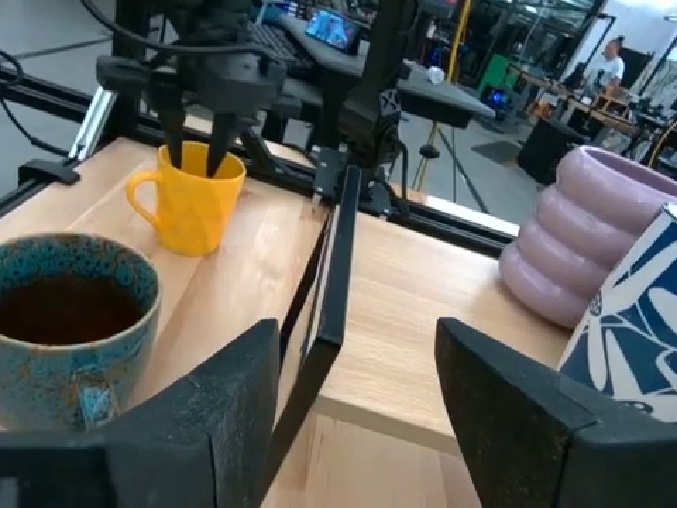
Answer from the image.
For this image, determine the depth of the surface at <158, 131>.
Close to 682 millimetres.
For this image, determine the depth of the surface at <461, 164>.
Close to 4216 millimetres.
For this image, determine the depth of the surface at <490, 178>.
Close to 4145 millimetres.
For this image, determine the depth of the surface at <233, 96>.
Close to 379 millimetres.
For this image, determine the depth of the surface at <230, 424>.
Close to 65 millimetres.
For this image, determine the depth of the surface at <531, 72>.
Close to 5170 millimetres.
